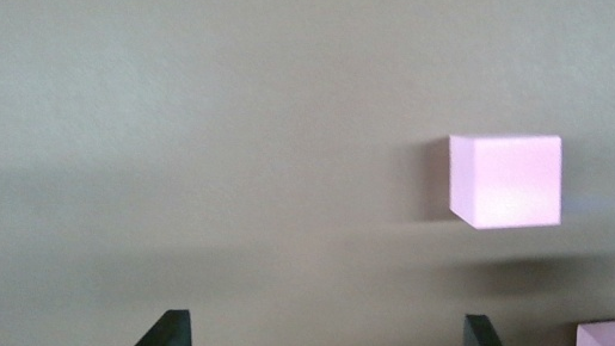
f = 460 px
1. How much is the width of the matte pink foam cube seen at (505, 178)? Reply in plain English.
My estimate is 7.8 cm.
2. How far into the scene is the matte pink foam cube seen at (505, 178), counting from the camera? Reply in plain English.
Maybe 31.1 cm.
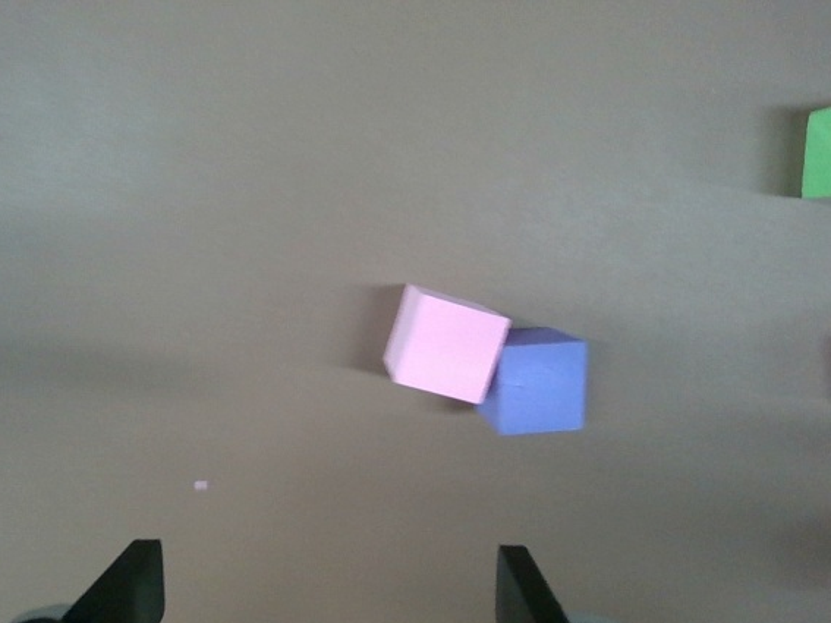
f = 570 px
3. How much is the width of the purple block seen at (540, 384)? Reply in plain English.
My estimate is 6.2 cm.
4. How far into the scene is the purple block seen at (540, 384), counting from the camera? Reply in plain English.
Maybe 37.2 cm.
